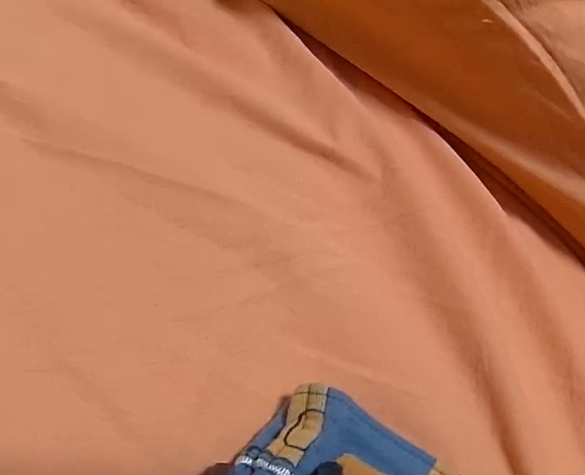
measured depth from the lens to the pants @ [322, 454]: 5.3 inches
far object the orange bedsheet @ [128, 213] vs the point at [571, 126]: The point at [571, 126]
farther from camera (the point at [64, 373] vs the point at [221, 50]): The point at [221, 50]
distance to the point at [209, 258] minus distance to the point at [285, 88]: -2.4 inches
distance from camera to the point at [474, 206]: 9.4 inches
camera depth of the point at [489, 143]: 9.6 inches
